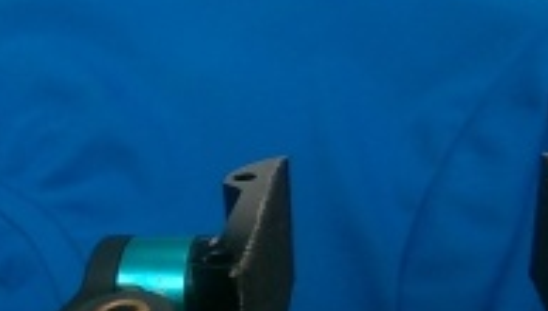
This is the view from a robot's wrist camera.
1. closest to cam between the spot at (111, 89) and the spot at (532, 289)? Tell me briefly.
Looks like the spot at (532, 289).
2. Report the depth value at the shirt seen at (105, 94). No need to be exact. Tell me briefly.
About 8 inches from the camera.
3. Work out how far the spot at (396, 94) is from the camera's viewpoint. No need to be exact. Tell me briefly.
7 inches from the camera.
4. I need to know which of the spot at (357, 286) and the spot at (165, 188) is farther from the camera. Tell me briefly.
The spot at (165, 188).
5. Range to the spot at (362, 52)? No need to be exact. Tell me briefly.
Roughly 7 inches.
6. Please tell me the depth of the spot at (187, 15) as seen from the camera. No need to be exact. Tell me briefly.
Estimated at 9 inches.
